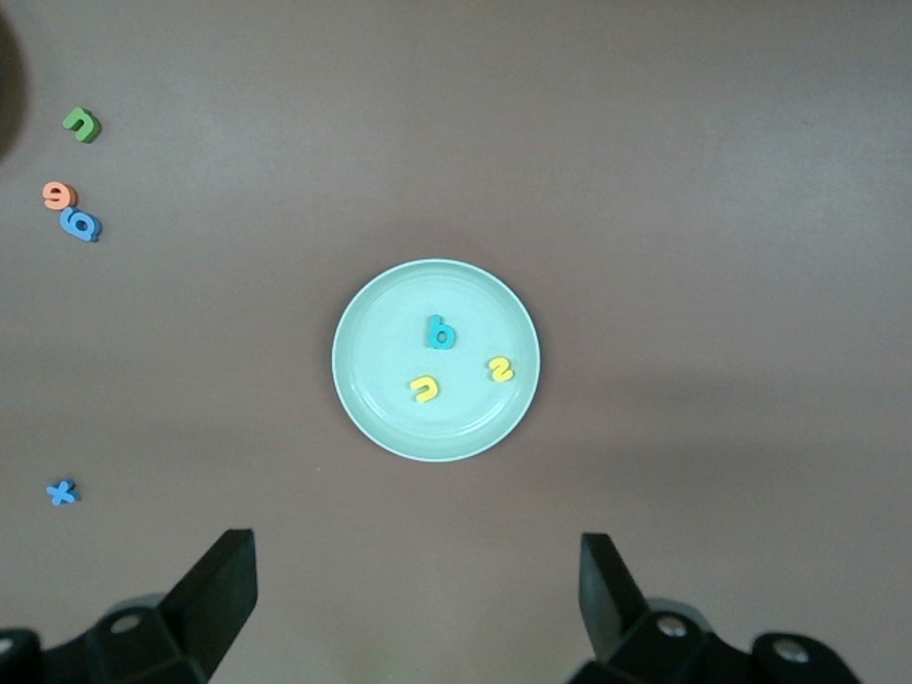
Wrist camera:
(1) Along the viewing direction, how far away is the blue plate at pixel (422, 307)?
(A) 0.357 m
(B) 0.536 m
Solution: B
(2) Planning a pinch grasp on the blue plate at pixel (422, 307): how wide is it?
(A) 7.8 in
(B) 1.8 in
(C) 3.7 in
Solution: A
